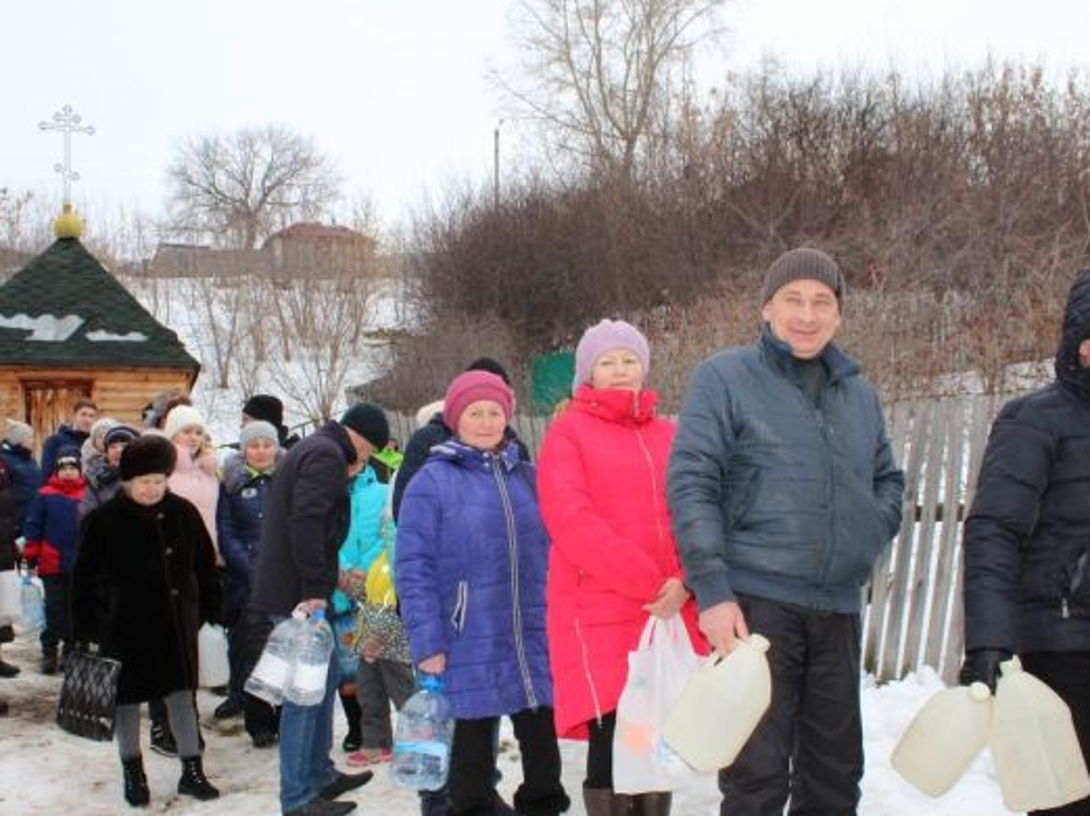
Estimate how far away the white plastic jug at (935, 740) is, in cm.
273.8
